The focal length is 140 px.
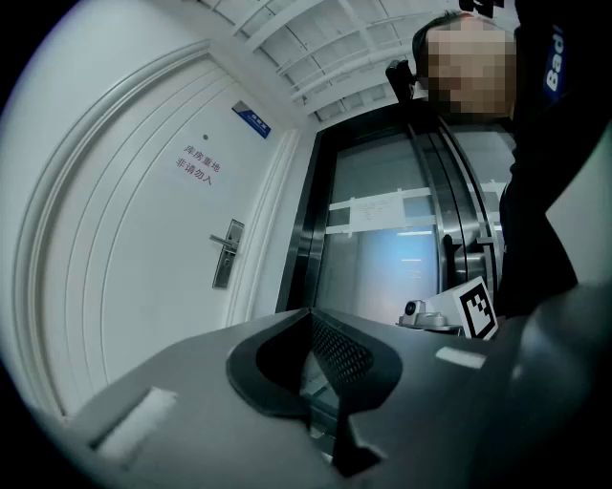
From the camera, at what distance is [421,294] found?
553mm

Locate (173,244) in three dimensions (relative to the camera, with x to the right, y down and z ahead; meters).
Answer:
(-0.527, 0.008, 0.443)

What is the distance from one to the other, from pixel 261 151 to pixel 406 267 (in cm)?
107.4

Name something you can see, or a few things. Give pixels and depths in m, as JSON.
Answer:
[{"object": "blue sign", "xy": [251, 121], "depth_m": 0.720}]

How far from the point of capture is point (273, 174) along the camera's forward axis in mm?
840

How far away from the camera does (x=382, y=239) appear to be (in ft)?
2.467

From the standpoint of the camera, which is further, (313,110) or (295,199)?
(313,110)

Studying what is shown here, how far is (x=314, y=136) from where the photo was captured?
131.2 centimetres

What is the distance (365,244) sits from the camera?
80.1 cm

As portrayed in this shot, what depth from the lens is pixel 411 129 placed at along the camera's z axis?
0.866m

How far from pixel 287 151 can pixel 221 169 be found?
1.729 ft

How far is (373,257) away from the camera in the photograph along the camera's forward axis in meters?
0.751

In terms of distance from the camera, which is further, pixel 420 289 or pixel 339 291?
pixel 339 291

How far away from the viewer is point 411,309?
5.80 inches

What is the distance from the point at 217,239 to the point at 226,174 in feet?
1.124

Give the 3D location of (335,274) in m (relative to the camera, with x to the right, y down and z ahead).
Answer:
(0.163, 0.196, 0.842)

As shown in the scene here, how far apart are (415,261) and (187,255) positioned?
103.7 centimetres

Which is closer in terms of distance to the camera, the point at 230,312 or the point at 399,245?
the point at 230,312
